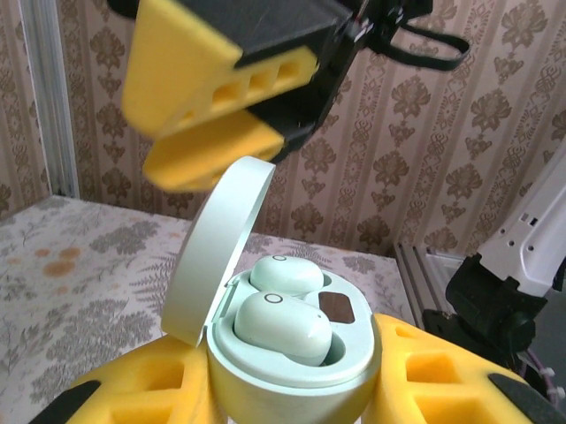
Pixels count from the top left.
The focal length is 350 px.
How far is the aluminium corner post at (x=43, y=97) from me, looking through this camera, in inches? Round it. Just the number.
26
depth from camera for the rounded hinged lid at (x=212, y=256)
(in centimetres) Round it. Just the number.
6
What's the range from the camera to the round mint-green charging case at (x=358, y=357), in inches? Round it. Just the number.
3
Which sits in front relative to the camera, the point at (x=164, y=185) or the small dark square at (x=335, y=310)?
small dark square at (x=335, y=310)
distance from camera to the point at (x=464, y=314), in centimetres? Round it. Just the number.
39
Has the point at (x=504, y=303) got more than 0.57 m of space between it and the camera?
No
